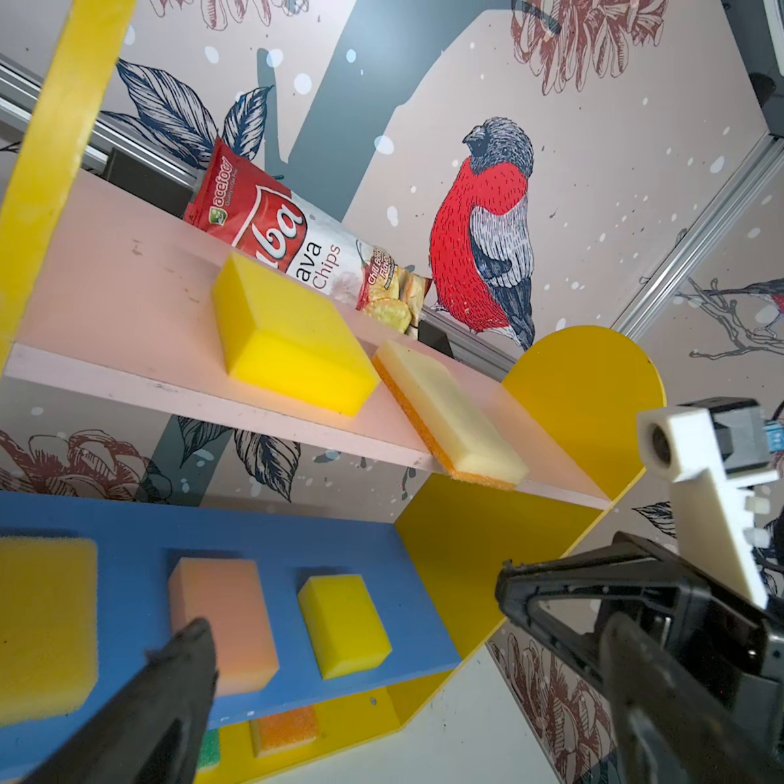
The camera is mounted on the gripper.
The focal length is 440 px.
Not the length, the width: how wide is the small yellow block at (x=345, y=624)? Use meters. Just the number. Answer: 0.073
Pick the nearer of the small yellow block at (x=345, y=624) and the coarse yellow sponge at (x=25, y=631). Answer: coarse yellow sponge
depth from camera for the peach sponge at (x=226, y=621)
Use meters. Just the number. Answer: 0.366
